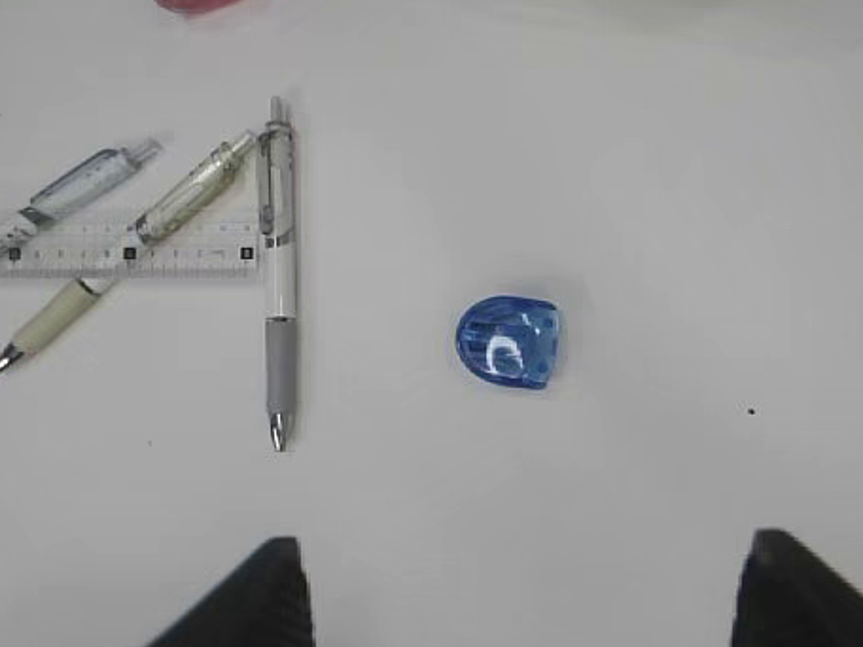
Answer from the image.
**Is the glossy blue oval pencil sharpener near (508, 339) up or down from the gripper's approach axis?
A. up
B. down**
B

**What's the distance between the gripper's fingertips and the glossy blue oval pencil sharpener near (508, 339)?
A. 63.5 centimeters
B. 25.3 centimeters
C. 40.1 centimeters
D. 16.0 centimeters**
B

